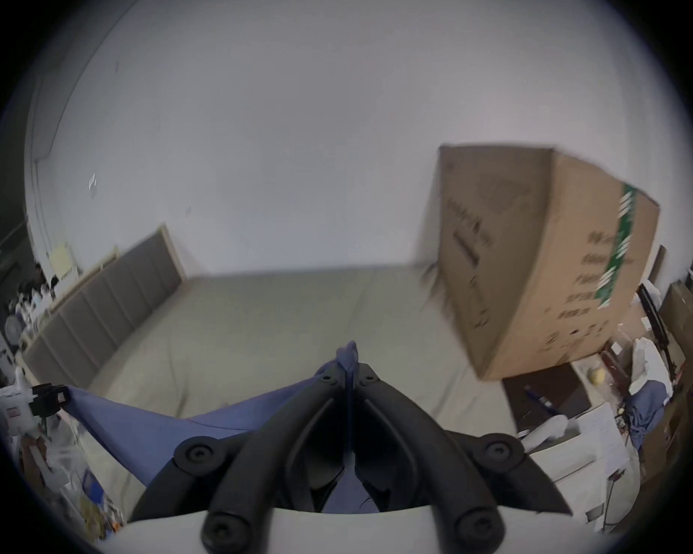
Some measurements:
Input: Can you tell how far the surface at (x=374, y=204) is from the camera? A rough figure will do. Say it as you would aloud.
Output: eighty-three centimetres
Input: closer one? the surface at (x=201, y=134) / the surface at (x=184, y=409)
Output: the surface at (x=184, y=409)
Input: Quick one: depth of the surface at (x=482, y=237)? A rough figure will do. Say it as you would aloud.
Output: forty-one centimetres
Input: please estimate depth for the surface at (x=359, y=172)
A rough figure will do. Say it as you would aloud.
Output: seventy-seven centimetres
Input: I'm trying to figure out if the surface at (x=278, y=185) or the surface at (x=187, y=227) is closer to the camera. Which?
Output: the surface at (x=278, y=185)
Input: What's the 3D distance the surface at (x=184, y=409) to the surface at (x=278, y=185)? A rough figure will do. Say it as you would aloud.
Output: ninety centimetres
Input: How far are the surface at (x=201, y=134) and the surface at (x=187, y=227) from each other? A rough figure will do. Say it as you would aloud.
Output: fifty-four centimetres
